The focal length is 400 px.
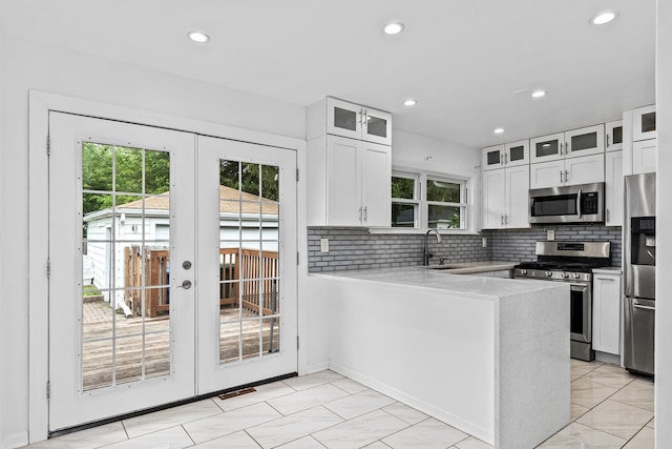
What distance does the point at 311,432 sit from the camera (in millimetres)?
2527

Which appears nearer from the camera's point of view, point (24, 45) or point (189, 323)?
point (24, 45)

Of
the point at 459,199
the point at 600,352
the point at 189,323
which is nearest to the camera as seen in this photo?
the point at 189,323

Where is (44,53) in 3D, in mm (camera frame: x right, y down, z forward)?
(-1788, -1050, 2453)

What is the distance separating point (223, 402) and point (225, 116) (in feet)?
7.15

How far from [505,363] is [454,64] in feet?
6.41

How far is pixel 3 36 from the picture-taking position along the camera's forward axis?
2.31 meters

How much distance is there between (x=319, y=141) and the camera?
347 cm

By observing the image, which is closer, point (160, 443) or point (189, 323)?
point (160, 443)

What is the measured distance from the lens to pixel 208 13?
2.14m

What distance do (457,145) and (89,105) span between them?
3947 mm

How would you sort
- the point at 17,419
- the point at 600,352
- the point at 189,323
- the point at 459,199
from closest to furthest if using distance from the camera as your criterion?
the point at 17,419 < the point at 189,323 < the point at 600,352 < the point at 459,199

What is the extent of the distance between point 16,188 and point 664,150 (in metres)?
2.96

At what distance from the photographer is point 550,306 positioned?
2496 mm

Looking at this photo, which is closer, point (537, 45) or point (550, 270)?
point (537, 45)

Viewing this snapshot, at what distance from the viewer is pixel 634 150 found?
3650 millimetres

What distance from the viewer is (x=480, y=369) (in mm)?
2467

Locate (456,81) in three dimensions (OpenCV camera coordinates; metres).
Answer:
(0.92, -1.09, 3.05)

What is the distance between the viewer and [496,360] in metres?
2.22

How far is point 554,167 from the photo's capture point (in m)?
4.53

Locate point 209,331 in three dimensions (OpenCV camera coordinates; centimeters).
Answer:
(-96, 82, 305)

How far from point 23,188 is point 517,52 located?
3.14 metres

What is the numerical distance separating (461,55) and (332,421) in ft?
8.43
